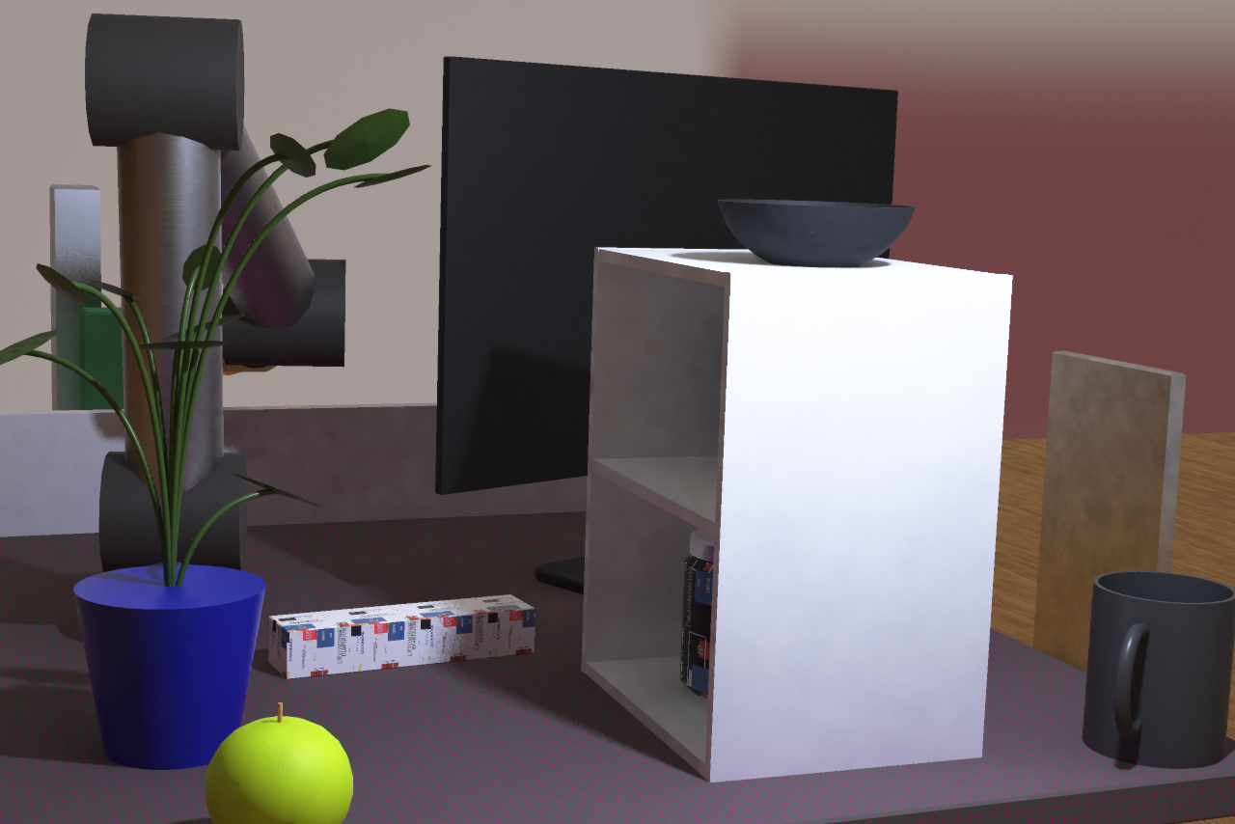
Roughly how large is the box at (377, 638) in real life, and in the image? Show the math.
True size ≈ 19.8 cm
Edges: (268, 648), (534, 624)
Size in pixels = √((534 − 268)² + (648 − 624)²) = 267 px
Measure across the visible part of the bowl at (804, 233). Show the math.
True size ≈ 10.4 cm
Edges: (731, 231), (898, 236)
Size in pixels = √((898 − 731)² + (236 − 231)²) = 167 px
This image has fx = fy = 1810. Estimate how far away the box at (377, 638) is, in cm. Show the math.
Depth = focal length × true size / size in pixels = 1810 × 19.8 / 267 = 134.2 cm
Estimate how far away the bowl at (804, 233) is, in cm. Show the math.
Depth = focal length × true size / size in pixels = 1810 × 10.4 / 167 = 112.7 cm
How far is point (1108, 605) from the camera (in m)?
1.166
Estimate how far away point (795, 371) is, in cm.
107.9
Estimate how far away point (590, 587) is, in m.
1.311
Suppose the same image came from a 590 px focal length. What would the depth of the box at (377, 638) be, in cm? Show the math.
Depth = focal length × true size / size in pixels = 590 × 19.8 / 267 = 43.8 cm
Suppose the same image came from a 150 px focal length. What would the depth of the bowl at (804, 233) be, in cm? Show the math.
Depth = focal length × true size / size in pixels = 150 × 10.4 / 167 = 9.3 cm
